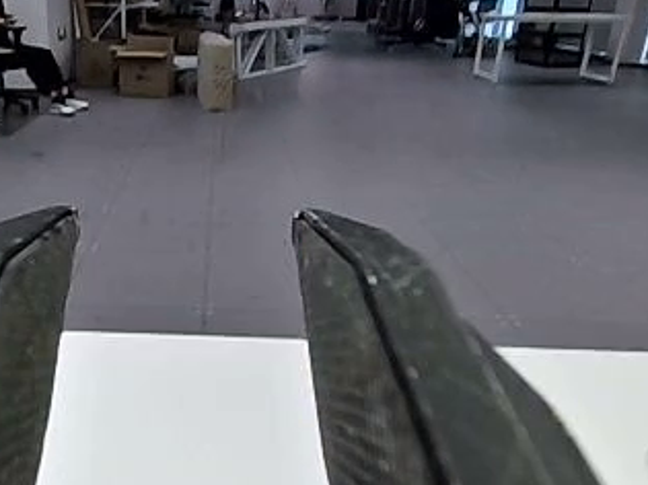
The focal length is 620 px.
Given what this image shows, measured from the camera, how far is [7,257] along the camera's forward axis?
0.227ft

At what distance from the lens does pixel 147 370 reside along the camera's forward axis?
1.495 feet

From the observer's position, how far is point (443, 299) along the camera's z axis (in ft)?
0.244

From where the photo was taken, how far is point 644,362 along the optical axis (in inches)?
21.59

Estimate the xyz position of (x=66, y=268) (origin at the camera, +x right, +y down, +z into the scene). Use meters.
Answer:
(-0.038, 0.004, 0.087)

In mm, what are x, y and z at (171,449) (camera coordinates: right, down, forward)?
(-95, 130, 389)

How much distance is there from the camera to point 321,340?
86mm

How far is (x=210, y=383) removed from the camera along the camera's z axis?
453 mm

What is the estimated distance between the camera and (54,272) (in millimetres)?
82

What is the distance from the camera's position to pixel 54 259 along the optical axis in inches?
3.22

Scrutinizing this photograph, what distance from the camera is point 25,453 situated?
0.237ft
